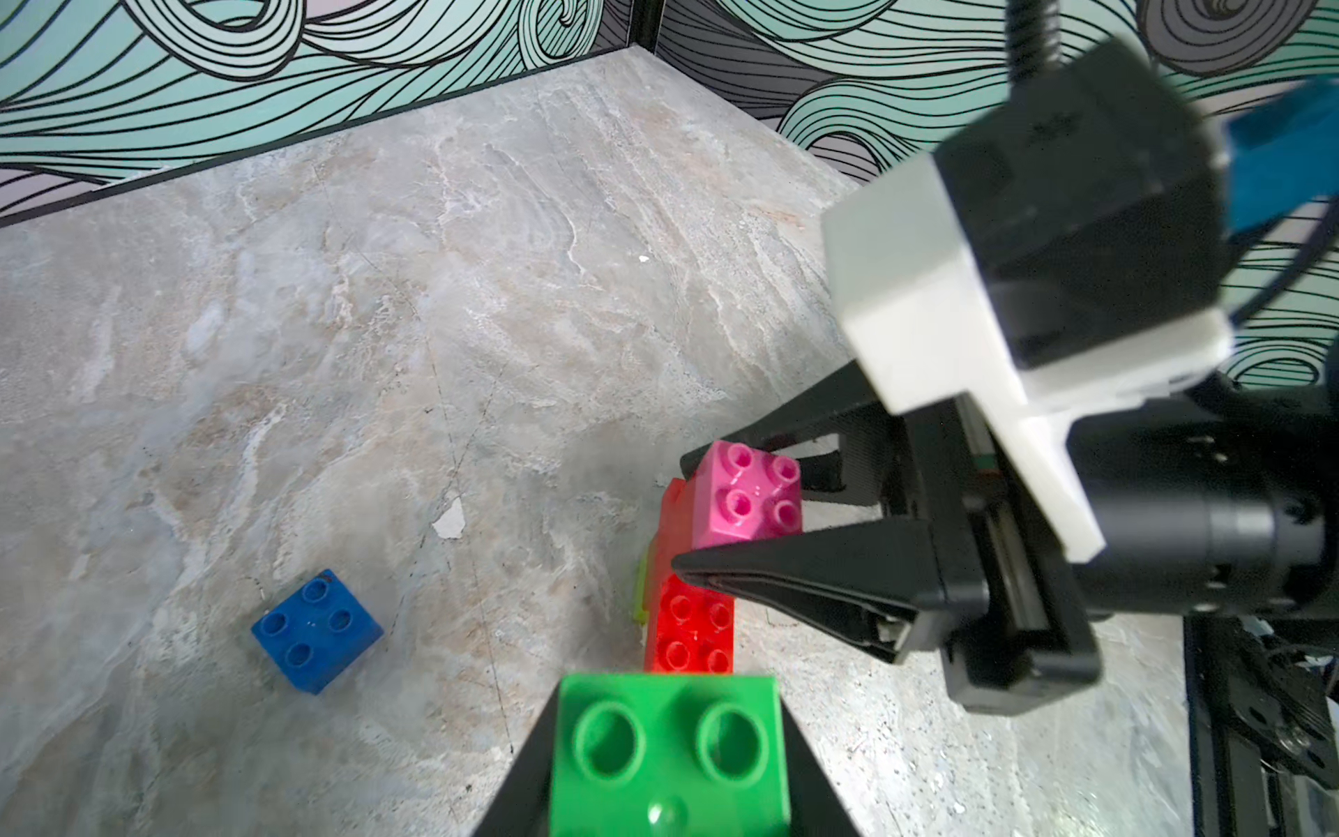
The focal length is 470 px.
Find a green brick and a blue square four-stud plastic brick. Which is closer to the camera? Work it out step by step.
Green brick: pixel (671, 748), depth: about 6.2 cm
Blue square four-stud plastic brick: pixel (318, 629), depth: about 18.8 cm
Depths: 6.2 < 18.8
Closer: green brick
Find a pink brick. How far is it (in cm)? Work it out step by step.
Position in the image: (746, 492)
Edge pixels: (743, 444), (747, 540)
Span in the image = sqrt((747 - 743)^2 + (540 - 444)^2) = 96 px
Physical span: about 2.9 cm
Distance from the camera = focal length * physical span / span in the image = 470 * 2.9 / 96 = 14.2 cm
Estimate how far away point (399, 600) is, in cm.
21.8
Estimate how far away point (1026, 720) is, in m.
0.255
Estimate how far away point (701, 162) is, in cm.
49.4
